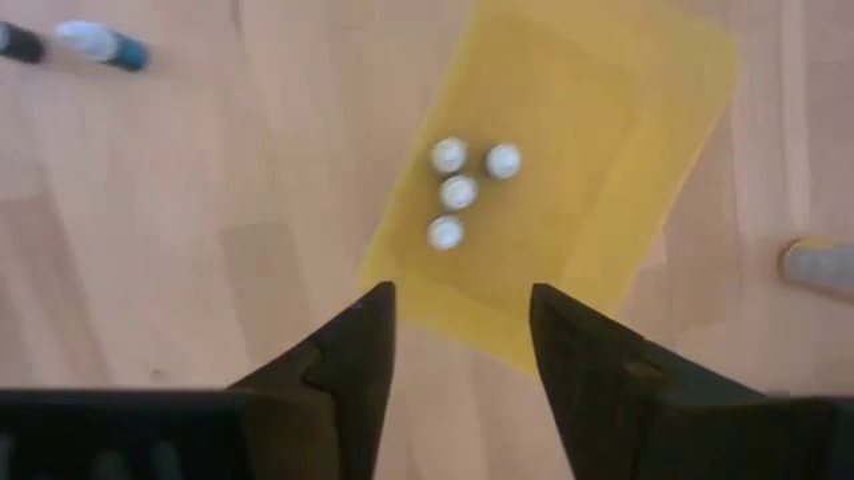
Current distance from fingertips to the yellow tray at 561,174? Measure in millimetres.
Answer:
That's about 180 millimetres.
